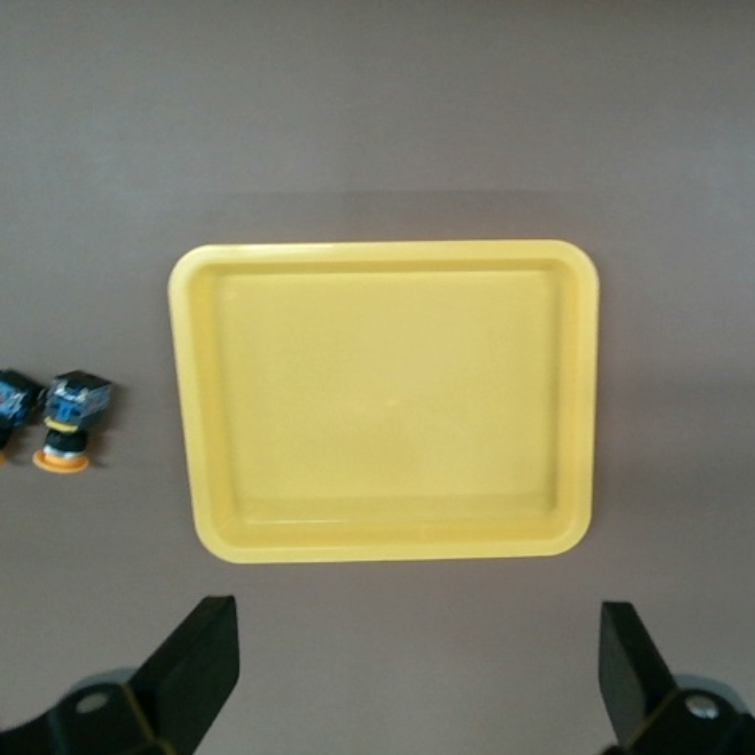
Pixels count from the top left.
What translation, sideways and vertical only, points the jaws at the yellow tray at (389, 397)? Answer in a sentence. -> To line the gripper up with the yellow tray at (389, 397), it should move 0.051 m left and 0.009 m up.
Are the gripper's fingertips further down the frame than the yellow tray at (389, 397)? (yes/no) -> Yes.
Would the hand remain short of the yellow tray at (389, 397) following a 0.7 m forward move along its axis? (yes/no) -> no
